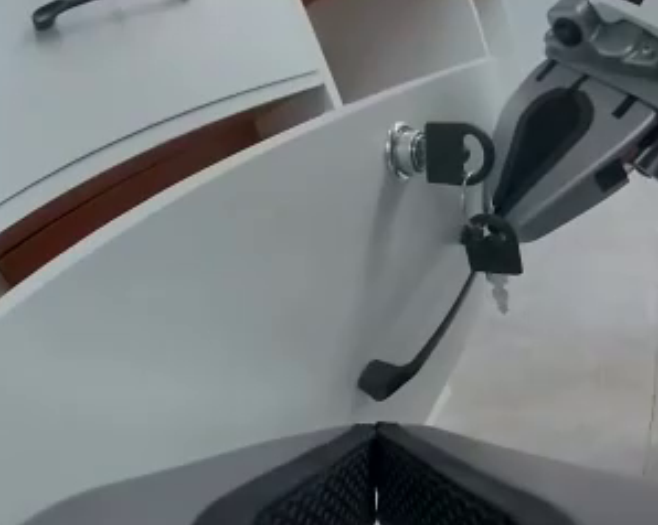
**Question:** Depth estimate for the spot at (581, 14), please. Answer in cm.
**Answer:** 11.4 centimeters

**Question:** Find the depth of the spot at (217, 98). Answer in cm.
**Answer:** 23.0 centimeters

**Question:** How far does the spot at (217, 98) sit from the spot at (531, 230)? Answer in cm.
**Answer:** 22.8 centimeters

